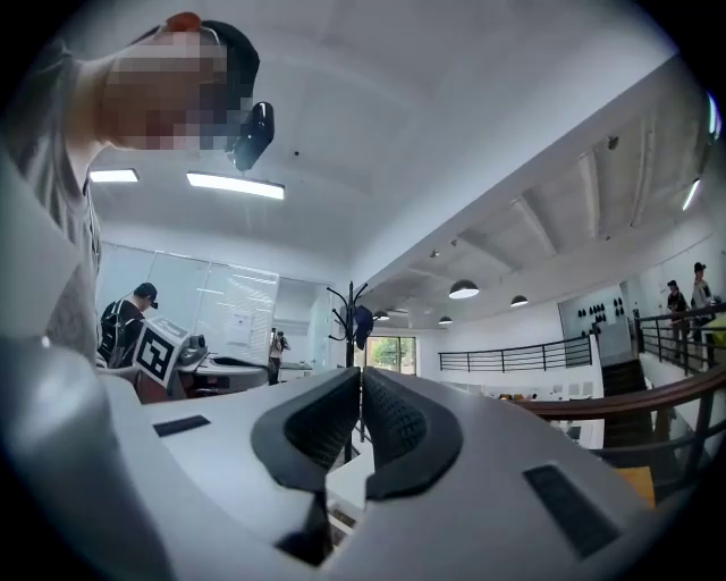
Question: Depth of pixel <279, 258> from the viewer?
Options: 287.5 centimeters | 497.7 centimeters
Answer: 287.5 centimeters

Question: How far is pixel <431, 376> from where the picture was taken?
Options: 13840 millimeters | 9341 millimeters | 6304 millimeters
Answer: 6304 millimeters

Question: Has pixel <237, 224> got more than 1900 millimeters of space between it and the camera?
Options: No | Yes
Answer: Yes

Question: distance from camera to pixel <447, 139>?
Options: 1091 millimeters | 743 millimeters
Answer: 1091 millimeters

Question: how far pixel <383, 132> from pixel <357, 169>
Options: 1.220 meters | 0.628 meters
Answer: 0.628 meters

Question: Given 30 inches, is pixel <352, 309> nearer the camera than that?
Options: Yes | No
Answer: No

